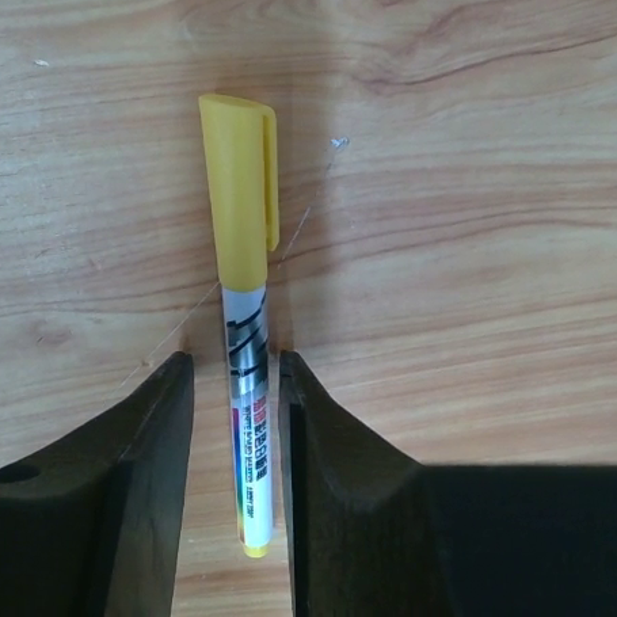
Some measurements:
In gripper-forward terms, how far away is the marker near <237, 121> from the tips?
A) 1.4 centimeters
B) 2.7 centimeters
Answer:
A
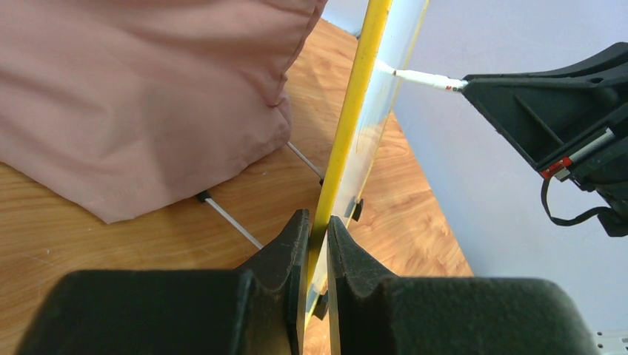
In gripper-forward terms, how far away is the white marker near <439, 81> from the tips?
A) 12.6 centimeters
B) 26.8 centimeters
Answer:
A
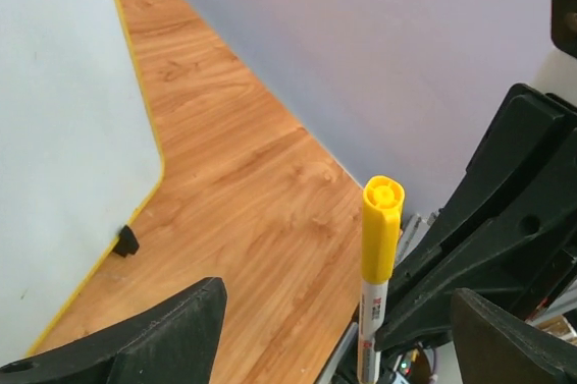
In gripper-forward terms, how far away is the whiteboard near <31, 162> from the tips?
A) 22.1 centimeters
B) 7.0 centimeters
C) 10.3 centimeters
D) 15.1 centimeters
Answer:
D
